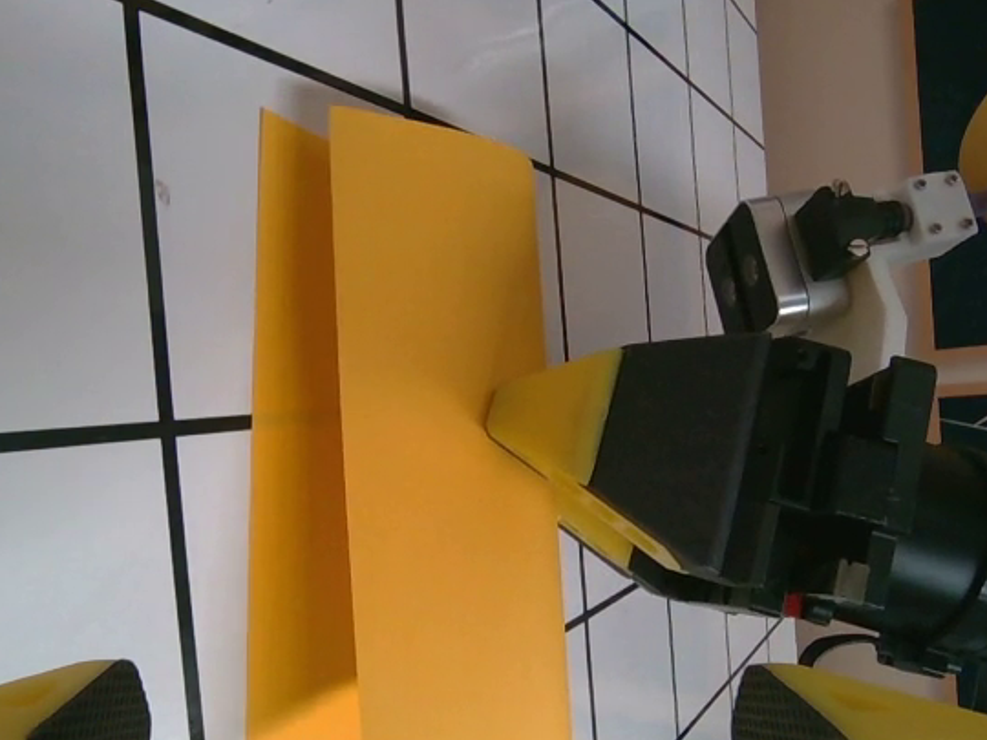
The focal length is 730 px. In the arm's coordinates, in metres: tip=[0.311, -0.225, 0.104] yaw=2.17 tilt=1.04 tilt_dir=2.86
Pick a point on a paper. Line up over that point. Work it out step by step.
Paper: at (443, 587)
Spot straight below the gripper: (80, 625)
Offset right in the picture ≈ 0.076 m
Offset up in the picture ≈ 0.005 m
Picture right, in the arm's axes = (cos(yaw), sin(yaw)) = (cos(2.17), sin(2.17)) = (-0.564, 0.826)
Picture up, in the arm's axes = (-sin(yaw), cos(yaw)) = (-0.826, -0.564)
Move = offset right × picture right + offset up × picture up = 0.076 × (-0.564, 0.826) + 0.005 × (-0.826, -0.564) = (-0.047, 0.060) m
Target = tip + move = (0.311, -0.225) + (-0.047, 0.060) = (0.264, -0.165) m
Distance to move = √((-0.047)² + 0.060²) = 0.076 m
Lined up already (within 0.02 m)? 0.076 ≥ 0.02, so no
